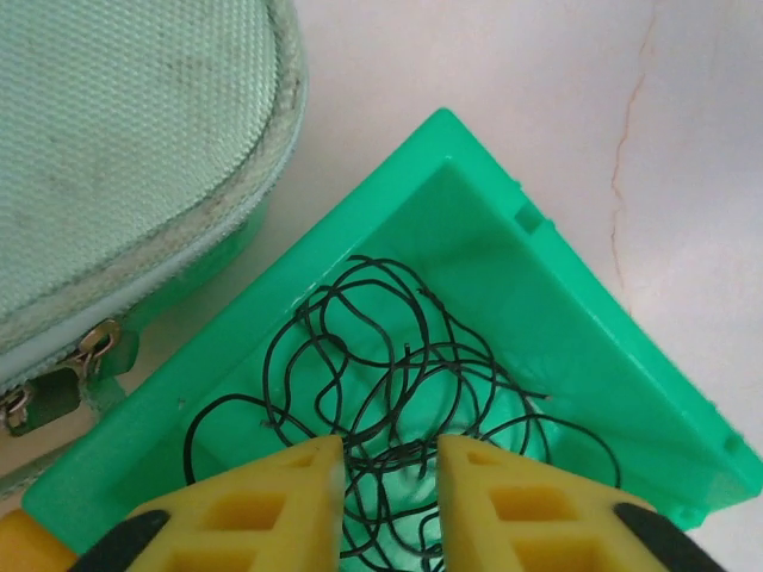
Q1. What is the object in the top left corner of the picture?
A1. A zippered fabric case

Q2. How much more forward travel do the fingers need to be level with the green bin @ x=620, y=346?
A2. approx. 3.5 cm

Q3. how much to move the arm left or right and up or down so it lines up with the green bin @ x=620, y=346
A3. 6.1 cm to the right, 0.4 cm up

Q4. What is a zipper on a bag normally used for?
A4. Opening and closing it

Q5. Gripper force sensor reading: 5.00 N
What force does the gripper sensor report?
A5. 5.00 N

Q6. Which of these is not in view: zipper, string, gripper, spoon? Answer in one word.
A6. Spoon

